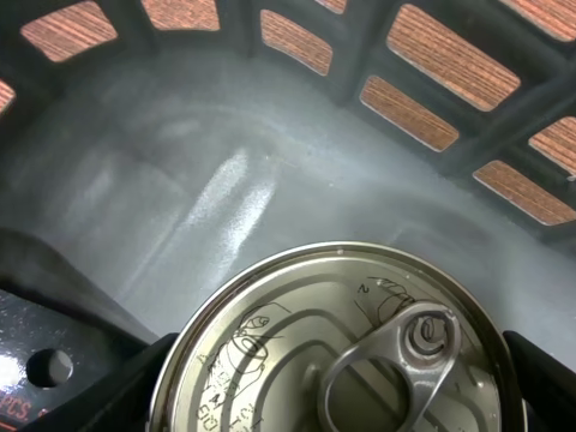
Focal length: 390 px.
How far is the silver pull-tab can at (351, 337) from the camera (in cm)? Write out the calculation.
Physical size: about 6.8 cm
Edge pixels: (179, 337), (501, 337)
Size in pixels = 501 - 179 = 322 px
Depth = focal length * physical size / size in pixels = 390 * 6.8 / 322 = 8.2 cm
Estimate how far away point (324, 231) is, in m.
0.116
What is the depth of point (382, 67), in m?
0.084
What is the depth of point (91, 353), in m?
0.098
